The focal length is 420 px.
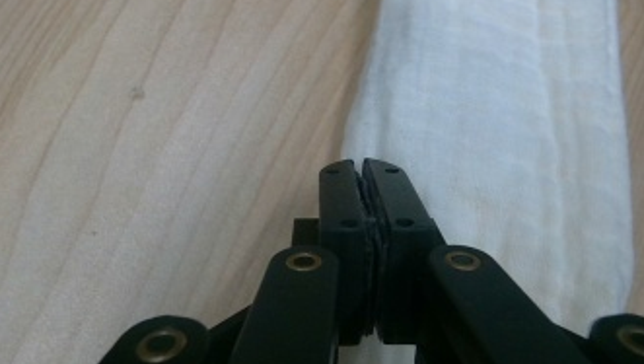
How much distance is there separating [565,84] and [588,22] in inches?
1.22

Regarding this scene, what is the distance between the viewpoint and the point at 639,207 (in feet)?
0.400

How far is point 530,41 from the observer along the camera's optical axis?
12.8 cm

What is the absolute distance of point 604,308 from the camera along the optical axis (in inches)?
4.38

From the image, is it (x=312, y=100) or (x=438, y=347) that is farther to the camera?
(x=312, y=100)

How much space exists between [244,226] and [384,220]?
0.045m

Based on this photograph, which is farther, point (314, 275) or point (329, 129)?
point (329, 129)

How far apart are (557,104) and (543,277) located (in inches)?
1.98

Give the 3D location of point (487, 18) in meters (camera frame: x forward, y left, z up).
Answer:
(0.128, -0.050, 0.049)

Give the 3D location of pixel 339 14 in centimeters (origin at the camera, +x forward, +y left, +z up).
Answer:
(13.7, -0.6, 5.3)

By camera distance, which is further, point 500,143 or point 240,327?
point 500,143

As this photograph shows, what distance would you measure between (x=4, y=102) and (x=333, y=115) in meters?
0.092

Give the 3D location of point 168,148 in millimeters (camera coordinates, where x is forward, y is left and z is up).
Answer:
(118, 42, 9)

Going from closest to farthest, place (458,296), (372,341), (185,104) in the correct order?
(458,296) → (372,341) → (185,104)

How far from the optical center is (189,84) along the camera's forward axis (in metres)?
0.125

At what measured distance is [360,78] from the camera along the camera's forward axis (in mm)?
129

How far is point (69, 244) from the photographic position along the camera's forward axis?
0.108 meters

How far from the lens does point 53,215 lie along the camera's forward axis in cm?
11.0

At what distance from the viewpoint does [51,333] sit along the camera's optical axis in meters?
0.101

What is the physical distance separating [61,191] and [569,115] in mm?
146

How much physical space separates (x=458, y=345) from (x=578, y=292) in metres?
0.073

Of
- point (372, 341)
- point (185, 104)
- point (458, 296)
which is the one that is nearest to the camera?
point (458, 296)

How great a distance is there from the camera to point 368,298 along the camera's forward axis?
0.267 ft
